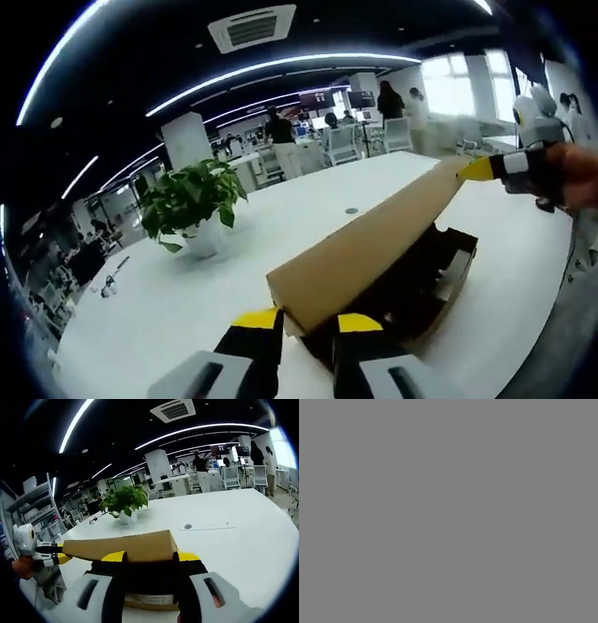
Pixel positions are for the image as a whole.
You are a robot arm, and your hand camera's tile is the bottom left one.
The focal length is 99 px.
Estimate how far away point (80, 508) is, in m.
4.89
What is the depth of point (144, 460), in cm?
541.4
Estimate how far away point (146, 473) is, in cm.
561.1
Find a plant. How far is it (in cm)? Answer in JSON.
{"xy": [125, 502], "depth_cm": 64.3}
